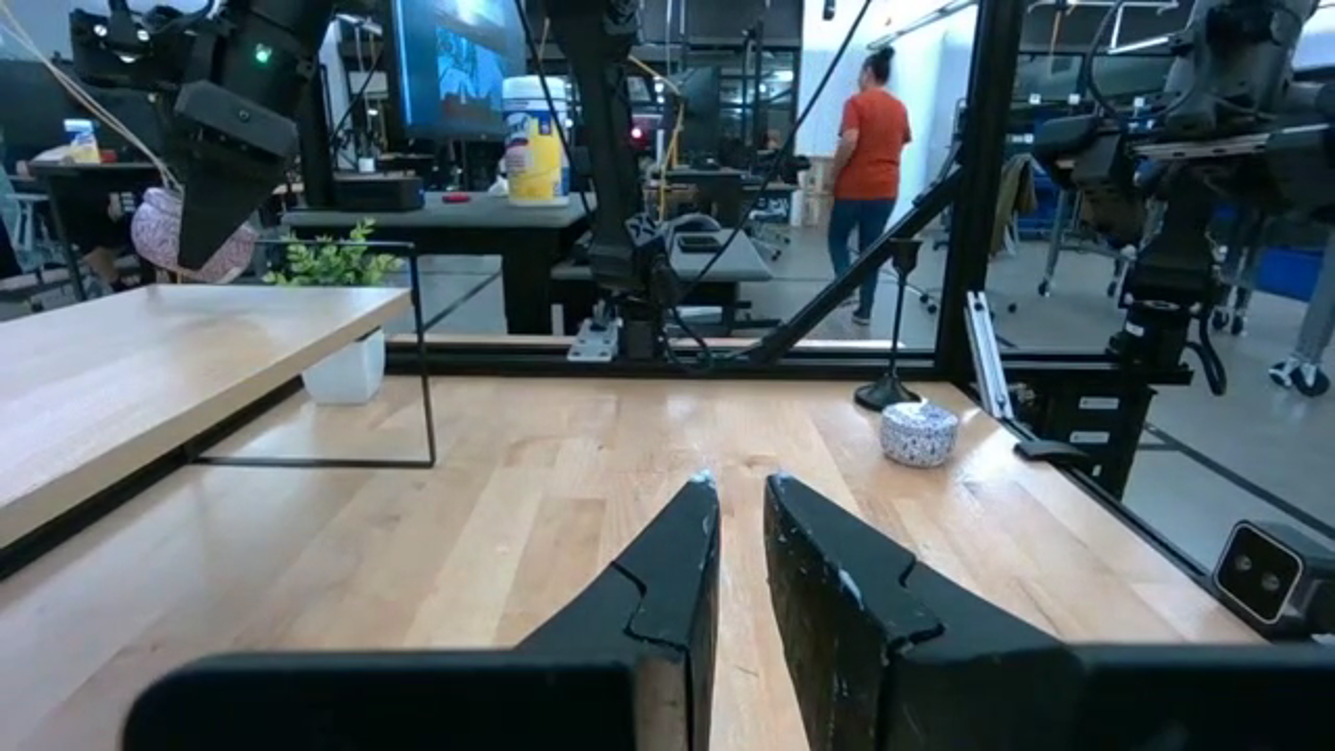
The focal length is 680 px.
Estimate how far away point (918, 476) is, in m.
0.554
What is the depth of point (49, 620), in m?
0.364
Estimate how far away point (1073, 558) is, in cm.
44.4
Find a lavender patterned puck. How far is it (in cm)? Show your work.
Pixel: (920, 428)
Opposite edges: (881, 433), (956, 433)
Apparent span = 956 − 881 = 75 px
Physical span ≈ 6.0 cm
Distance from the camera = focal length × physical span / apparent span = 680 × 6.0 / 75 = 54.4 cm
